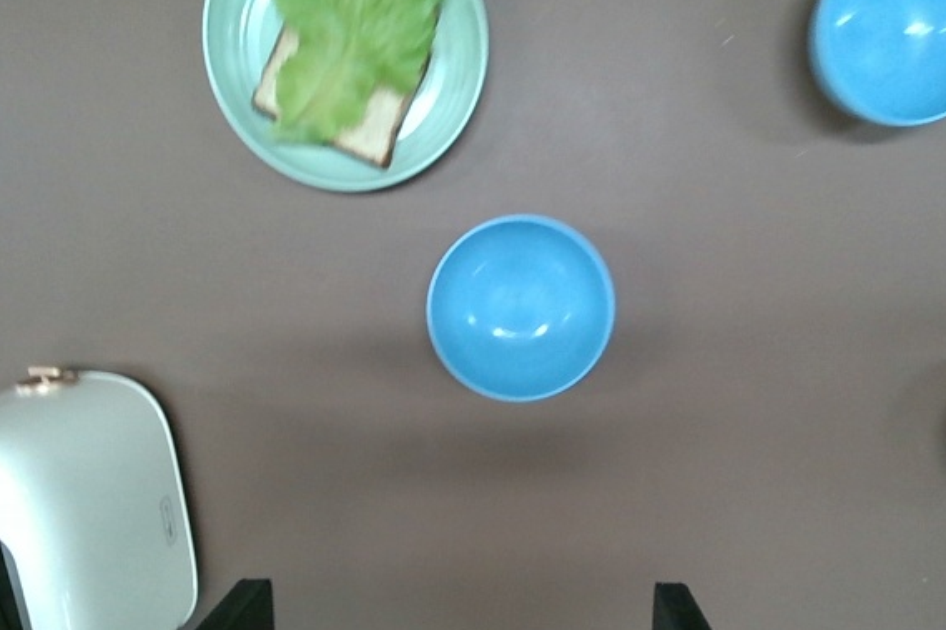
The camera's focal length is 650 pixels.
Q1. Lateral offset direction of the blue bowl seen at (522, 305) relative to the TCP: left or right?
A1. right

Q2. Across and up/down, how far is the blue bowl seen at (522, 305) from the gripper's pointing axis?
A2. 2.2 centimeters to the right / 6.9 centimeters up

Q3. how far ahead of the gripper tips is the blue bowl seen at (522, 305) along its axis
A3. 35.2 centimeters

